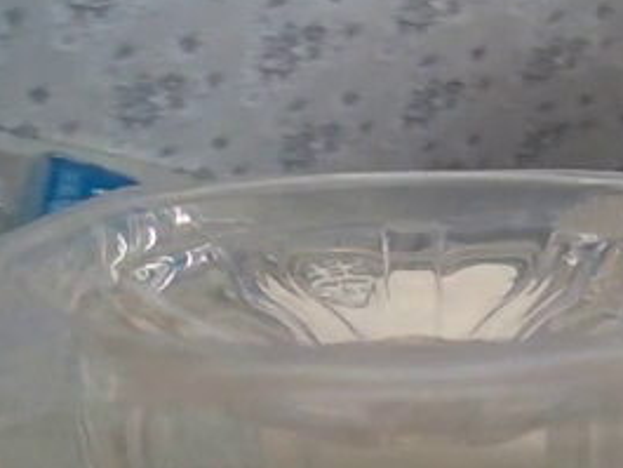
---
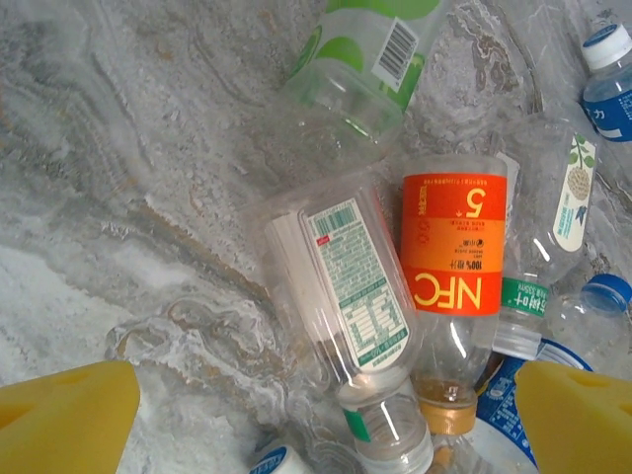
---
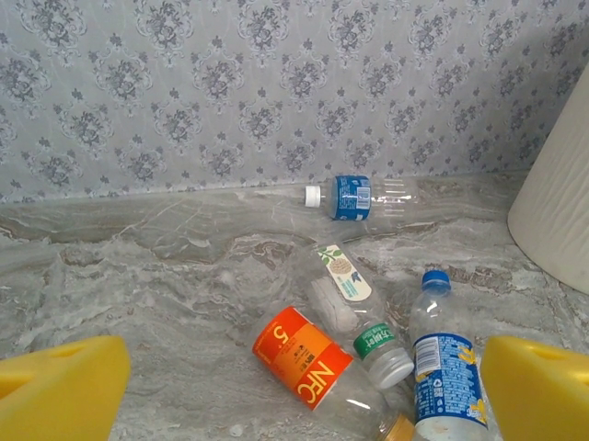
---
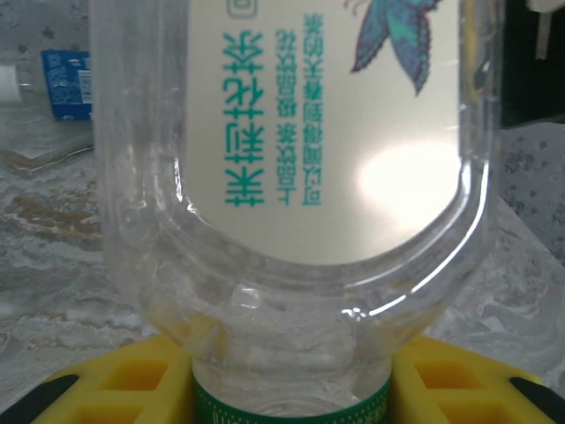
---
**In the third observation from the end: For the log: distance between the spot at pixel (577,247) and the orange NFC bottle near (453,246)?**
0.104 m.

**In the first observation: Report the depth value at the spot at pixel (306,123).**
0.604 m.

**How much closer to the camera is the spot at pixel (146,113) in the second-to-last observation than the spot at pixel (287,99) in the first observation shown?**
0.100 m.

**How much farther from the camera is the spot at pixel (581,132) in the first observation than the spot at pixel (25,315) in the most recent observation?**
0.440 m.

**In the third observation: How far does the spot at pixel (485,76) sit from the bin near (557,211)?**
0.244 m.

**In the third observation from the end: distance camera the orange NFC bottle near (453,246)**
0.204 m.

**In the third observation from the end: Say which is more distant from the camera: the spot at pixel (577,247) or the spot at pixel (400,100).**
The spot at pixel (577,247).

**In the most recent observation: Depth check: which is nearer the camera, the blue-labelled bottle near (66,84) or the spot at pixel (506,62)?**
The spot at pixel (506,62).

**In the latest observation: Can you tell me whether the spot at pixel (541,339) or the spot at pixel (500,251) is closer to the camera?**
The spot at pixel (541,339).

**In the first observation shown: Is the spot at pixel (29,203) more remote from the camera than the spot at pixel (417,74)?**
No.

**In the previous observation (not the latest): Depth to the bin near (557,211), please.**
0.454 m.

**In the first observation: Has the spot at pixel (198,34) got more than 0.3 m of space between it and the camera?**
Yes.

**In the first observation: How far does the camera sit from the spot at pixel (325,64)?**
0.565 m.

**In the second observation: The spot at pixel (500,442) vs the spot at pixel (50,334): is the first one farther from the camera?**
Yes.

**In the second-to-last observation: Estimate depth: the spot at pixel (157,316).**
0.389 m.

